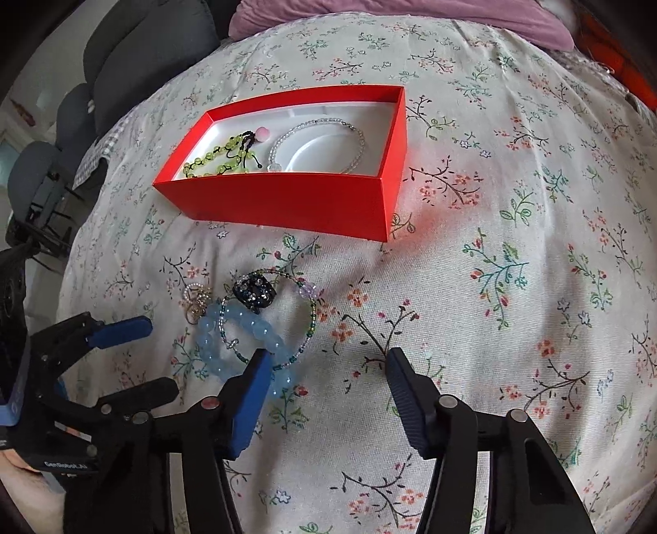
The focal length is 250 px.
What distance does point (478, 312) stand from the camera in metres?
0.119

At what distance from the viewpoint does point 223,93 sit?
0.266 meters

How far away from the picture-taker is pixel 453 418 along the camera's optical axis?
65mm

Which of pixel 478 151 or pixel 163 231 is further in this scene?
pixel 163 231

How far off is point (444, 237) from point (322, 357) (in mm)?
97

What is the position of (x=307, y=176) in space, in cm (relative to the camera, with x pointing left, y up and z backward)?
(1.0, 5.2, -11.0)

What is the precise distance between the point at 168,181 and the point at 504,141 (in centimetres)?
26.5

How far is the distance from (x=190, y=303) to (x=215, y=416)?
0.414 feet

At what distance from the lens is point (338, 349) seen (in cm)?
13.2

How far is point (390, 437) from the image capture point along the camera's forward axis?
0.356 feet

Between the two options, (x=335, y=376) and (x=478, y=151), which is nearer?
(x=335, y=376)

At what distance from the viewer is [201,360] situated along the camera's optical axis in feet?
0.508

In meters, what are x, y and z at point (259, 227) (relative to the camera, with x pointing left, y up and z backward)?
(0.050, 0.044, -0.172)

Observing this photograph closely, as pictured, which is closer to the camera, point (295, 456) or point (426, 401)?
point (426, 401)

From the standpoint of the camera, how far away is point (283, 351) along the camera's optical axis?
141 millimetres

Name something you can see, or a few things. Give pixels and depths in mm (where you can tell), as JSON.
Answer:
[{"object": "thin multicoloured bead bracelet", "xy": [313, 318]}, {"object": "green bead bracelet", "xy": [217, 158]}, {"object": "purple pillow", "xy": [403, 9]}, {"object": "black ornament", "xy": [252, 291], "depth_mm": 144}, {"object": "red box", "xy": [287, 201], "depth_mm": 135}, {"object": "clear bead bracelet", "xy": [316, 143]}]

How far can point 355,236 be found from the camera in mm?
152

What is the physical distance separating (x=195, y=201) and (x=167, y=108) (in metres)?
0.382
